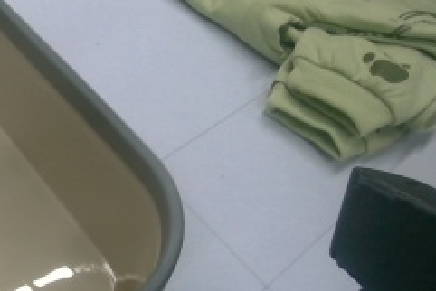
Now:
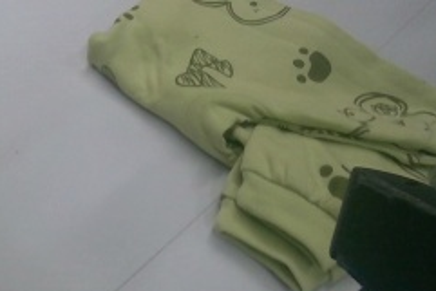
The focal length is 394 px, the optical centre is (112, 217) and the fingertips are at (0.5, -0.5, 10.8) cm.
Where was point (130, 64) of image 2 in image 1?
out of view
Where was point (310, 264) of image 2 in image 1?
[350, 135]
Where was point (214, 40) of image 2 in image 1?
out of view
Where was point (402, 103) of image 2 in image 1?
out of view
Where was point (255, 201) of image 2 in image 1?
[304, 80]
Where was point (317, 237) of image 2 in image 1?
[358, 108]
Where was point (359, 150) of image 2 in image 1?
[400, 47]
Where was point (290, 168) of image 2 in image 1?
[336, 55]
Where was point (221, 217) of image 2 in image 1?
[272, 98]
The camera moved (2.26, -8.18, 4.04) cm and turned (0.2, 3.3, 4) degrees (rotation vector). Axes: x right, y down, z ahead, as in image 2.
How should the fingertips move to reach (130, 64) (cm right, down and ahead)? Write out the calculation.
In image 1: out of view, so can't triangulate
Estimated depth ≈ 25.6 cm
Right of the camera = (x - centre x) * depth / focal length = (130 - 112) * 25.6 / 394 = 1.2 cm
Down from the camera = (y - centre y) * depth / focal length = (64 - 217) * 25.6 / 394 = -9.9 cm
Offset = (right, down, depth) - fingertips = (1.2, -9.9, 25.6) - (0.5, -0.5, 10.8) = (0.7, -9.4, 14.8) cm
Would closing now pinch that exact spot? no
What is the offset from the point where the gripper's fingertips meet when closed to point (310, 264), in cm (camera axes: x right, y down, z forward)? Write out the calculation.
In image 1: (350, 135)
Lens distortion: small
Corrected for the turn = (350, 135) rotated by (-0.2, -3.3, -4) degrees = (314, 124)
Disparity in y = 124 - 264 = -140 px
Pixels from centre = 124 - 217 = -93 px
Depth = (focal length * move down - pixels from centre * move ahead) / disparity = (394 * (-8.18) - (-93) * 4.04) / (-140) = (-3222.92 - (-375.72)) / (-140) = -2847.2 / (-140) = 20.3 cm
Right of the camera = (x - centre x) * depth / focal length = (310 - 112) * 20.3 / 394 = 10.2 cm
Down from the camera = (y - centre y) * depth / focal length = (264 - 217) * 20.3 / 394 = 2.4 cm
Offset = (right, down, depth) - fingertips = (10.2, 2.4, 20.3) - (0.5, -0.5, 10.8) = (9.7, 2.9, 9.5) cm
Would closing now pinch that exact spot? no
